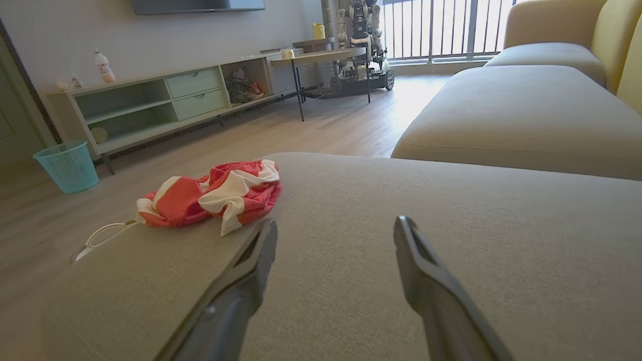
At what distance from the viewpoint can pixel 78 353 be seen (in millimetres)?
279

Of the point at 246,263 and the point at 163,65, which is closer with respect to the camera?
the point at 246,263

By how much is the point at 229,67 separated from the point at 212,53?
0.567ft

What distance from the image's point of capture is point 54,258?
1.08 metres

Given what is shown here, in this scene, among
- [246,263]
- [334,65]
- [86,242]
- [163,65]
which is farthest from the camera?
[334,65]

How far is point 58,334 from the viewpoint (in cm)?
30.8

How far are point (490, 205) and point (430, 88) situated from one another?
9.957 feet

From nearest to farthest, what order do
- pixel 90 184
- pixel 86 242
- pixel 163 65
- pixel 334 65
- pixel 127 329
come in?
pixel 127 329 < pixel 86 242 < pixel 90 184 < pixel 163 65 < pixel 334 65

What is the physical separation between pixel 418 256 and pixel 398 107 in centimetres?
255.9

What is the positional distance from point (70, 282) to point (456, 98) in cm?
100.4

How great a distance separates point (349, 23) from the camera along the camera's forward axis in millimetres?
3007

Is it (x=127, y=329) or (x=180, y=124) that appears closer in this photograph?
(x=127, y=329)

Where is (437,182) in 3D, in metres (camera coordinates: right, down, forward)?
(0.162, 0.003, 0.401)

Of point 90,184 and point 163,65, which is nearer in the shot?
point 90,184

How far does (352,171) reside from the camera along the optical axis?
0.48 meters

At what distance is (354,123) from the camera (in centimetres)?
220.6

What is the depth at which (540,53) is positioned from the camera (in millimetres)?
1708

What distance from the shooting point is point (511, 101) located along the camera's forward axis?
0.82 metres

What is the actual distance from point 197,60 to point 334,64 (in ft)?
4.75

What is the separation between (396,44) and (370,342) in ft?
14.84

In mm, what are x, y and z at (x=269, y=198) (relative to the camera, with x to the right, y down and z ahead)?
(-74, 27, 422)

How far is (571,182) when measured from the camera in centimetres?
35.5

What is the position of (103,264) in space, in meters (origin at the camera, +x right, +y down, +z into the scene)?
(-0.282, 0.109, 0.372)
